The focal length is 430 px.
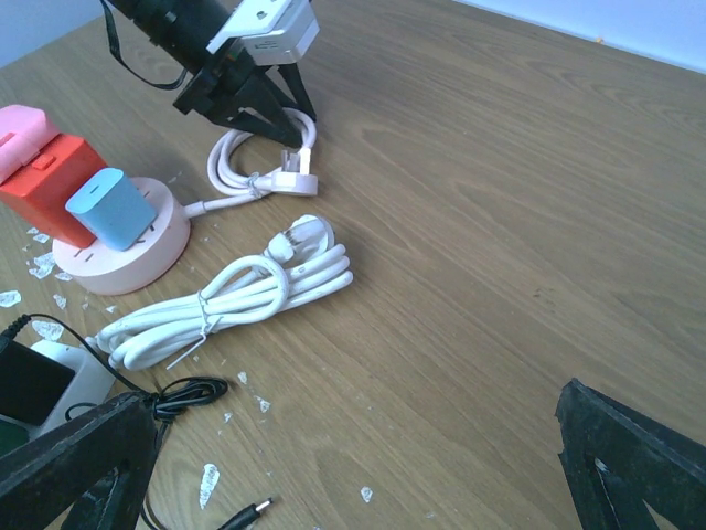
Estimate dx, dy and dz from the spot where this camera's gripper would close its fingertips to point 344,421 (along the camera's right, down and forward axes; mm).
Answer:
(-6, 58, 157)

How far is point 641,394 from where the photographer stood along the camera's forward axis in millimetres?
235

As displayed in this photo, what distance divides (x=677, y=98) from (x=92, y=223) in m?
0.466

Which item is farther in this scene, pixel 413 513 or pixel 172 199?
pixel 172 199

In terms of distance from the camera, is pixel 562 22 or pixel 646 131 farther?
pixel 562 22

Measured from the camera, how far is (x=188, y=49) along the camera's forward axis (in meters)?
0.323

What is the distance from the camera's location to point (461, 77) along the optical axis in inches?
16.48

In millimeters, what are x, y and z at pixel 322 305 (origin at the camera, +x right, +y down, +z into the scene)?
(-22, 27, 300)

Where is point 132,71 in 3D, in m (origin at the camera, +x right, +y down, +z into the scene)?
(-0.275, -0.243, 0.531)

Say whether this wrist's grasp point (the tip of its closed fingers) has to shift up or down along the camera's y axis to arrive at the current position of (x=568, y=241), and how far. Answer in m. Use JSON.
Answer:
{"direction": "up", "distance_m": 0.051}

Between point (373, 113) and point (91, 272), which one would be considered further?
point (373, 113)

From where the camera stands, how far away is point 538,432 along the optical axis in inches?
9.15

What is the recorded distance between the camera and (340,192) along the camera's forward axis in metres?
0.357

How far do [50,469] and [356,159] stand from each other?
0.340m

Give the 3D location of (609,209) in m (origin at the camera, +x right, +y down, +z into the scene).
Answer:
(0.182, -0.041, 0.306)

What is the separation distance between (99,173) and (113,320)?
108 millimetres

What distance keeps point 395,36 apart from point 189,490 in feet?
1.548

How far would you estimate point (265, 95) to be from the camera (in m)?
0.337

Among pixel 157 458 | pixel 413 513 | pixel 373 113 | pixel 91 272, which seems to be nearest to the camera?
pixel 413 513

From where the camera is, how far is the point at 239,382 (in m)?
0.277

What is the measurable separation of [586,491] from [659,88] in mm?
406

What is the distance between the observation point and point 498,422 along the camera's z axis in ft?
0.783

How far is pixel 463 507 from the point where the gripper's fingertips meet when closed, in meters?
0.162

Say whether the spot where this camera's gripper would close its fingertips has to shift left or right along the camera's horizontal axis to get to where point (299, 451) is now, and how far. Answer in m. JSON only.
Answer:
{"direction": "left", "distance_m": 0.032}

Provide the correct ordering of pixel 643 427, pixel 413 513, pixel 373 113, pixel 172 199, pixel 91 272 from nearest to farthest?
pixel 643 427
pixel 413 513
pixel 91 272
pixel 172 199
pixel 373 113

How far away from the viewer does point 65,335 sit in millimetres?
321

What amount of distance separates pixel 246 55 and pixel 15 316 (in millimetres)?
272
